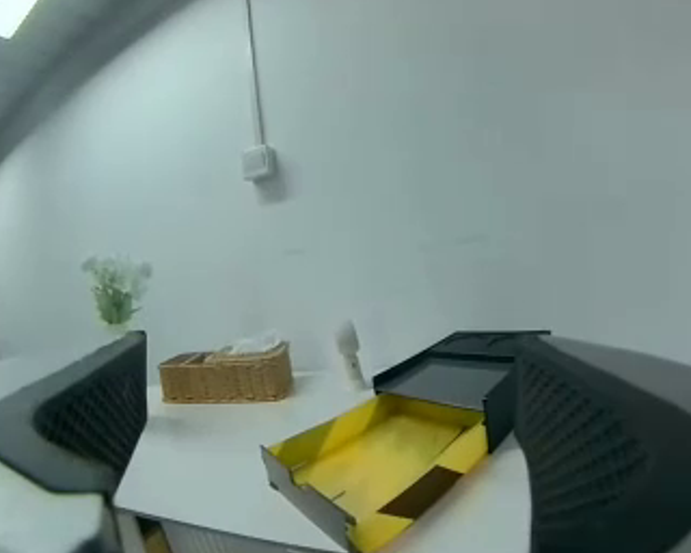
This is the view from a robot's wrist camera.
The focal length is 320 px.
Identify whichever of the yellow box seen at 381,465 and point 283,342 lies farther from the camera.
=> point 283,342
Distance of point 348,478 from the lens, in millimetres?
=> 414mm
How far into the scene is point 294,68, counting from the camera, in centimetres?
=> 82.3cm
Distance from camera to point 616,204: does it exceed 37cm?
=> yes
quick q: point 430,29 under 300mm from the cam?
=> no
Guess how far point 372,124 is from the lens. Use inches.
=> 30.1in
